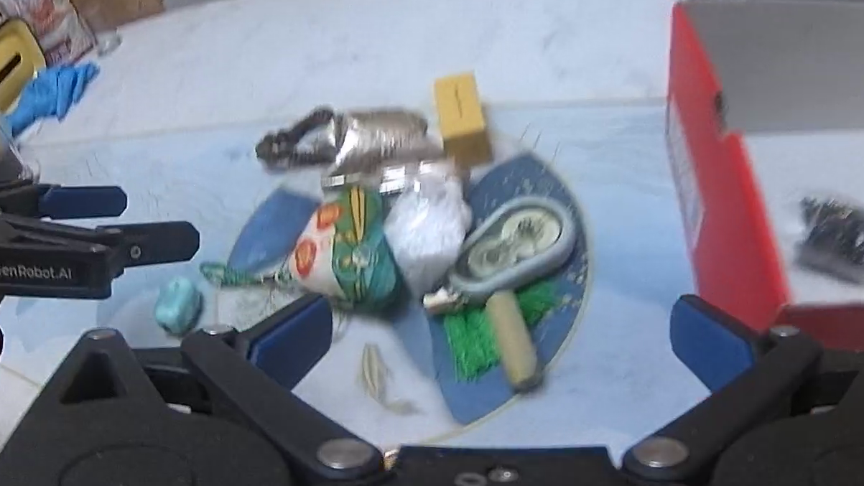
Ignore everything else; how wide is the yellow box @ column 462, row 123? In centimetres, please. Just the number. 3.1
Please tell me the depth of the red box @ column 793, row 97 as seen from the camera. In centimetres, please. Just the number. 33.5
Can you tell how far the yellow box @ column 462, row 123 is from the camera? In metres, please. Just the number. 0.363
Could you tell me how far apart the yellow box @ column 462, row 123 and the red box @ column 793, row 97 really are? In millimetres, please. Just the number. 235
